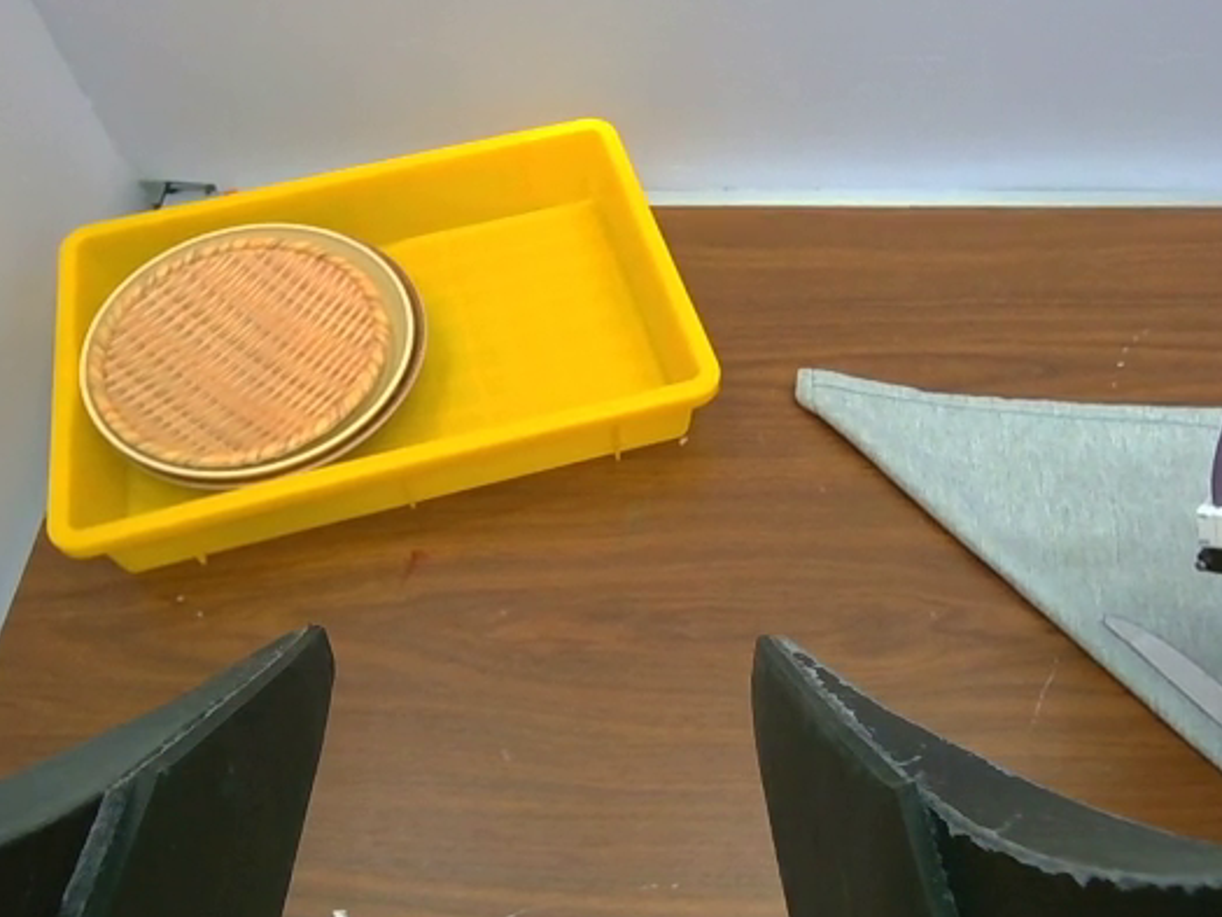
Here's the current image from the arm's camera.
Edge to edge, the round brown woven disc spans 17.9 centimeters.
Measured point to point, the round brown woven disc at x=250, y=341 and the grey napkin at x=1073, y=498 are 50.5 centimeters apart.
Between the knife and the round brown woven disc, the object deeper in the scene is the round brown woven disc.
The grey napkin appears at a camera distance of 52.6 centimeters.
